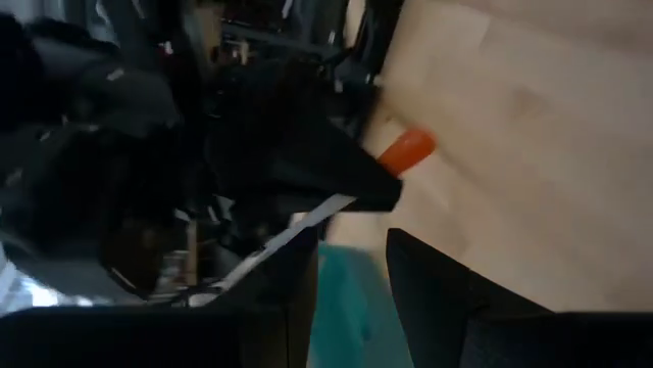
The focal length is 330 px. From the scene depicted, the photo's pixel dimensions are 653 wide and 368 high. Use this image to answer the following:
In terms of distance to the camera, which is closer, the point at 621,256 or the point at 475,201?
the point at 621,256

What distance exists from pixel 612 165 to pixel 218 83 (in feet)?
0.80

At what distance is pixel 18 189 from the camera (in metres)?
0.10

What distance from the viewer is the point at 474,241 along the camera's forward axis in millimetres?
311

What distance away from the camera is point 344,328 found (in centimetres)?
51.0

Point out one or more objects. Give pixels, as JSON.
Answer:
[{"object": "orange handle", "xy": [408, 148]}]

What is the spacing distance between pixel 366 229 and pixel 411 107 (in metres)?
0.19

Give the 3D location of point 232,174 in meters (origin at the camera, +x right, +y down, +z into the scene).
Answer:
(-0.039, -0.005, 0.135)

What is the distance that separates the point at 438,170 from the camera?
0.36 metres

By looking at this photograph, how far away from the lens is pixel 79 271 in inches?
4.58

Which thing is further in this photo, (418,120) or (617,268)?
(418,120)

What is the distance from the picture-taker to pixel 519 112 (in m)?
0.27

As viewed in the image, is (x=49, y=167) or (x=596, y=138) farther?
(x=596, y=138)

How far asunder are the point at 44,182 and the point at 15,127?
0.05 m

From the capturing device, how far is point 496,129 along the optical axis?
29.4 cm

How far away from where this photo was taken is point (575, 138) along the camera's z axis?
0.762 ft

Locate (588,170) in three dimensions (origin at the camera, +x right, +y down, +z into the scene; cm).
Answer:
(17.8, -1.2, 22.4)

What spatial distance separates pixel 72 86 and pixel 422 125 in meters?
0.33
